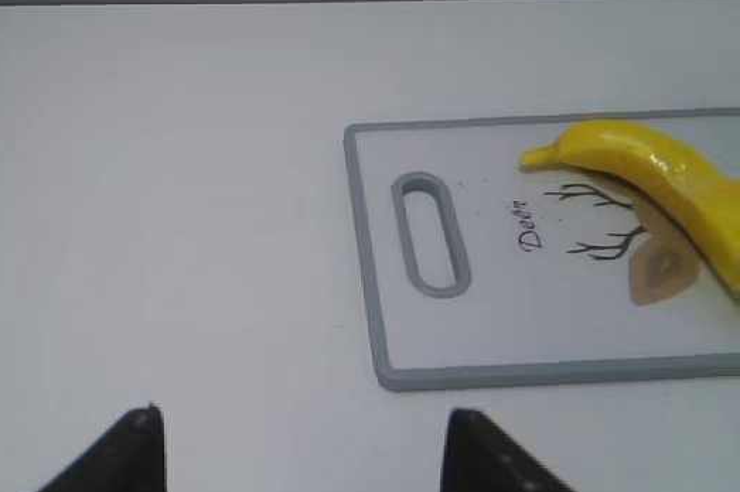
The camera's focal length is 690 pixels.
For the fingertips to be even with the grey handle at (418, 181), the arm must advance fifteen inches.
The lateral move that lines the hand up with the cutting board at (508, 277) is five inches to the right.
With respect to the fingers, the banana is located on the right.
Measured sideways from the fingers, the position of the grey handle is three inches to the right.
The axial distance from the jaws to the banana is thirteen inches.
